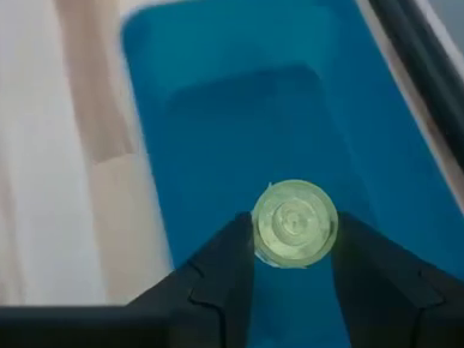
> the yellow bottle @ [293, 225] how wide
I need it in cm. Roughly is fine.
2
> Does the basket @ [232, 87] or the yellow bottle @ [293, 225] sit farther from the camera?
basket
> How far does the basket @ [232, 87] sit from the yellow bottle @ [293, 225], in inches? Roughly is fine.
7
